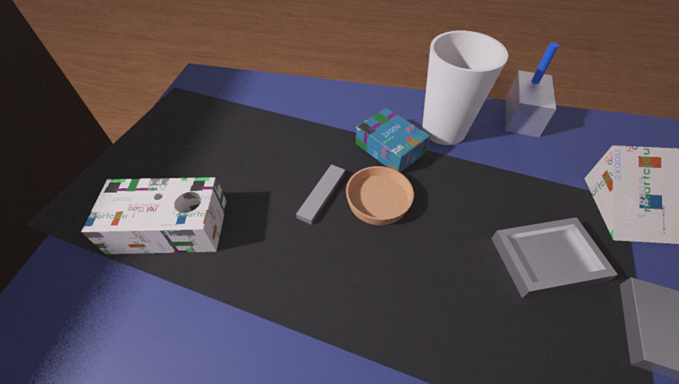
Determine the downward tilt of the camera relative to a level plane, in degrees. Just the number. 52
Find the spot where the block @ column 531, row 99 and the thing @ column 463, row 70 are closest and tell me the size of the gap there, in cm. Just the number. 4.4
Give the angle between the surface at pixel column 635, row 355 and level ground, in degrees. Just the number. 90
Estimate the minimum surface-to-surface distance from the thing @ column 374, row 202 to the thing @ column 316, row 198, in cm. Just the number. 1.4
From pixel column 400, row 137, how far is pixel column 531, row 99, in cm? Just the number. 16.1
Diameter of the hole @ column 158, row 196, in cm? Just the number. 0.8
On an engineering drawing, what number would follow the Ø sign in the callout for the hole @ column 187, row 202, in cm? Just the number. 2.4
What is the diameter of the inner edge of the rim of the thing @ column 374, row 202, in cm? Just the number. 6.5
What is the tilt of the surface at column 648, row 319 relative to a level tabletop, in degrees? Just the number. 0
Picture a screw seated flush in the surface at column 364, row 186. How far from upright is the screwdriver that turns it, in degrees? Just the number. 0
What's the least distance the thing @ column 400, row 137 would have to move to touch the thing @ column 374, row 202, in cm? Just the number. 0.8
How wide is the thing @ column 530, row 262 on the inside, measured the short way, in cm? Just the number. 4.7
